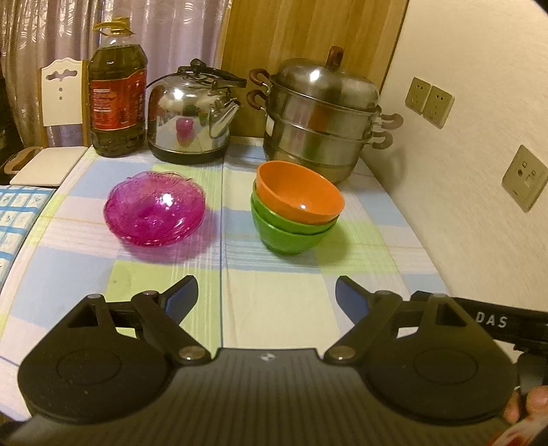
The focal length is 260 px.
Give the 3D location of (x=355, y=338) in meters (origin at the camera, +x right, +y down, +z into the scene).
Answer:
(0.026, 0.036, 0.067)

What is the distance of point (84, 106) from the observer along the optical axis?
105.0 centimetres

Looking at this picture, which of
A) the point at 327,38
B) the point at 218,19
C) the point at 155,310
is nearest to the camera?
the point at 155,310

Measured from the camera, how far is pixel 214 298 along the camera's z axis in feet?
1.168

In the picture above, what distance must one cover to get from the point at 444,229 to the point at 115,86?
2.656 feet

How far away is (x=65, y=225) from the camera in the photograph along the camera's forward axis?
376 millimetres

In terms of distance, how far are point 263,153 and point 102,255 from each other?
0.501 m

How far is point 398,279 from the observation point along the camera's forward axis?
44.3 cm

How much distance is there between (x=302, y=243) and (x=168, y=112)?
0.421 meters

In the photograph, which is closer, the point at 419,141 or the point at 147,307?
the point at 147,307

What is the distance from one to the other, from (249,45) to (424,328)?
73.1 centimetres

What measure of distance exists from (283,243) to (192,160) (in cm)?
33.7

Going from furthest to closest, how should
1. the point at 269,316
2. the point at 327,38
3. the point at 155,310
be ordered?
1. the point at 327,38
2. the point at 269,316
3. the point at 155,310

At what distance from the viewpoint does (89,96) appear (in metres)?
0.452

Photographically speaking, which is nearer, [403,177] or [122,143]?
[122,143]

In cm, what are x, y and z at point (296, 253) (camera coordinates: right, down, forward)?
(5.1, 6.2, 44.1)

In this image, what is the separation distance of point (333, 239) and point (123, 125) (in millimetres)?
552

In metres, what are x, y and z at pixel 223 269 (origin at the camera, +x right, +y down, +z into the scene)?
(-0.069, 0.083, 0.399)

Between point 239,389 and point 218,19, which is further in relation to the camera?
point 218,19

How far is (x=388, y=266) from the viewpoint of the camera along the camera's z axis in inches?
18.29

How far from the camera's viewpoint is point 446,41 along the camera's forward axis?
15.77 inches

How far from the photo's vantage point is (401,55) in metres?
0.585

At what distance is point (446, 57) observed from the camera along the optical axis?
0.417 metres
